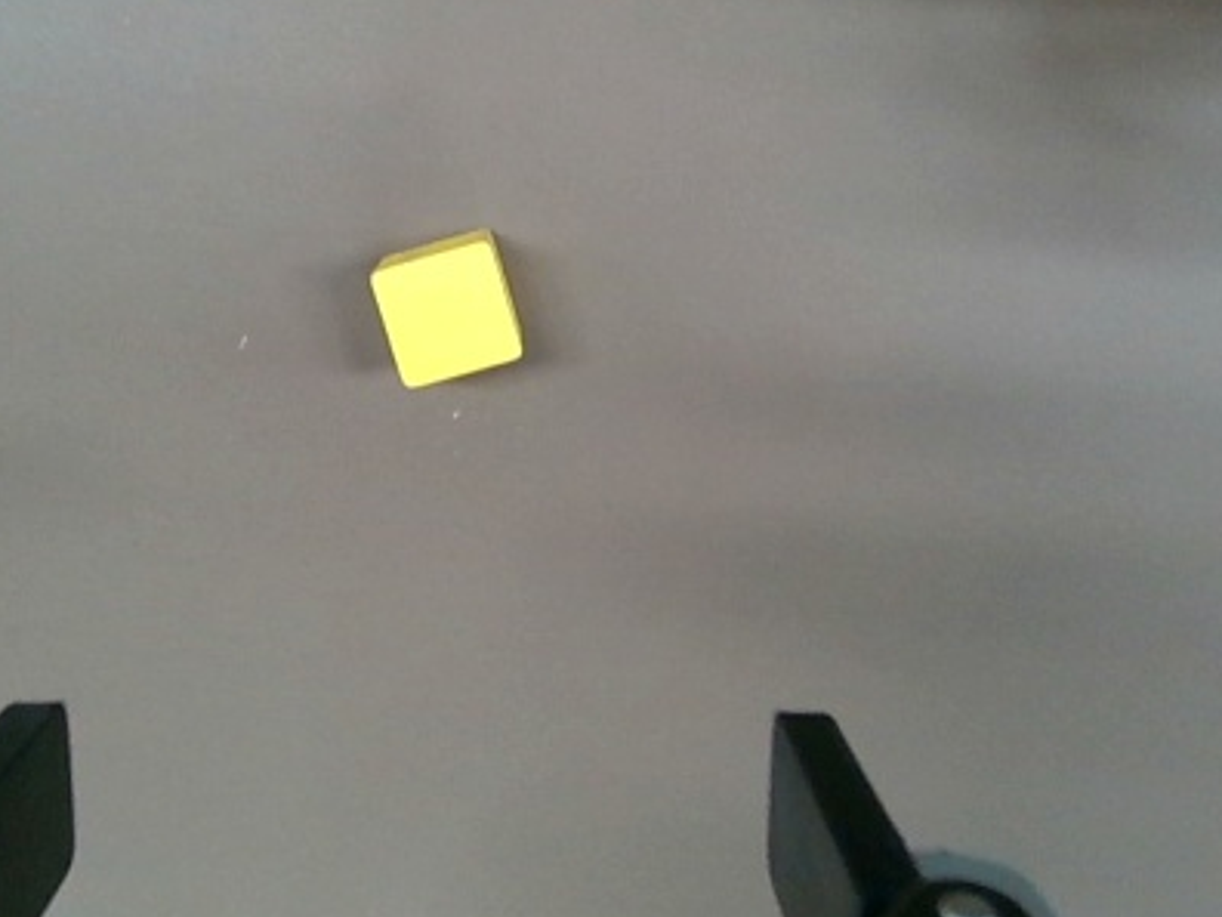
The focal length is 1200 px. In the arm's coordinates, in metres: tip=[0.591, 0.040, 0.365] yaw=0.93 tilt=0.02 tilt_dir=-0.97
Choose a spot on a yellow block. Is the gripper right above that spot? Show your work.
Yellow block: pixel (445, 294)
Going straight down, the gripper lands at: (481, 348)
Gap right in the image ≈ -0.014 m
Gap up in the image ≈ 0.021 m
Image right, in the arm's axes = (cos(yaw), sin(yaw)) = (cos(0.93), sin(0.93)) = (0.598, 0.802)
Image up, in the arm's axes = (-sin(yaw), cos(yaw)) = (-0.802, 0.598)
Move = gap right · image right + gap up · image up = -0.014 · (0.598, 0.802) + 0.021 · (-0.802, 0.598) = (-0.025, 0.001) m
Goal = tip + move = (0.591, 0.040) + (-0.025, 0.001) = (0.566, 0.041) m
Length of the move = √((-0.025)² + 0.001²) = 0.025 m
Lined up (within 0.02 m)? 0.025 ≥ 0.02, so no
